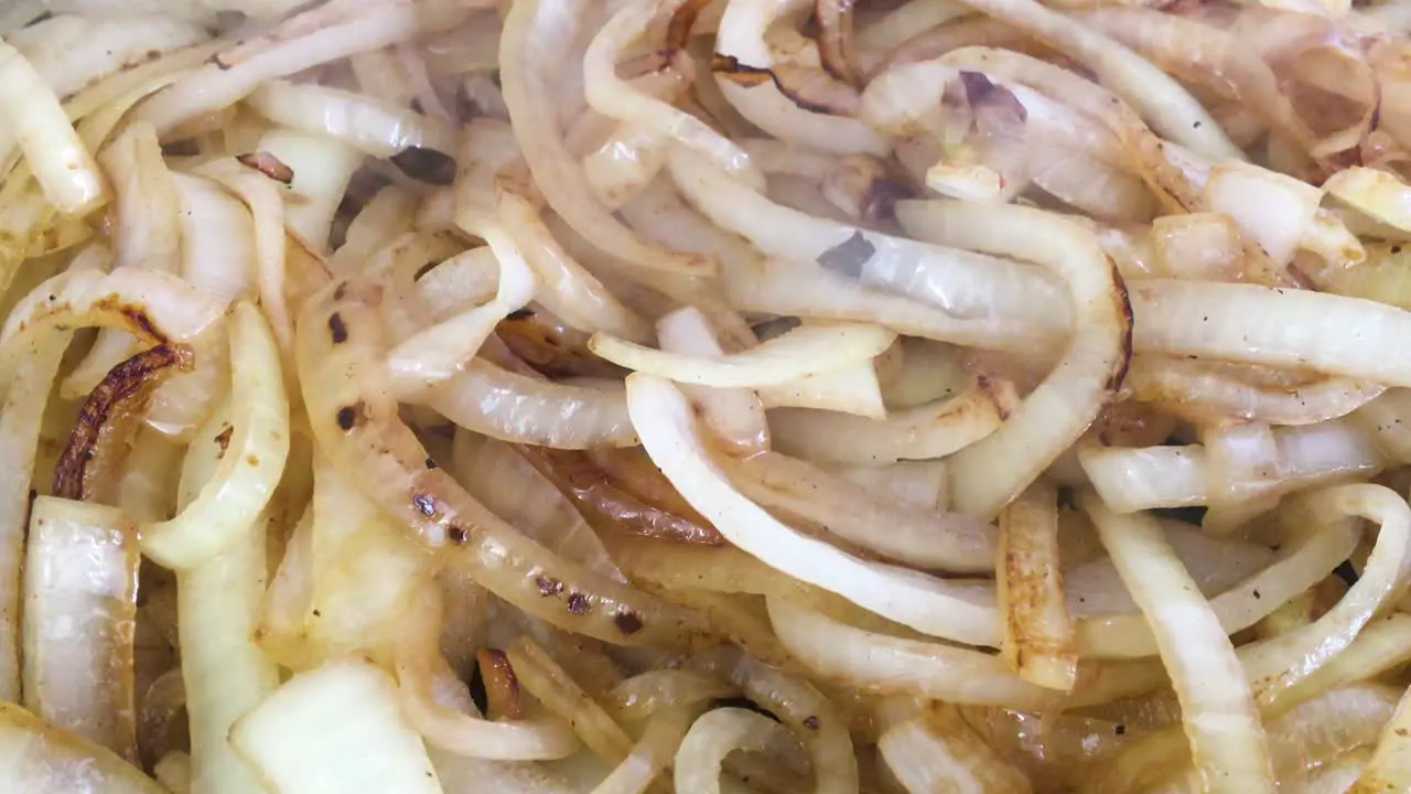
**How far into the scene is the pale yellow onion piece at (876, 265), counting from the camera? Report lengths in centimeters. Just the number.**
25.8

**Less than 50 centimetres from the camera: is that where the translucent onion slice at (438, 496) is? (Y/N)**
Y

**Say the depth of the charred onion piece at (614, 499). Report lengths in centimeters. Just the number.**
25.6

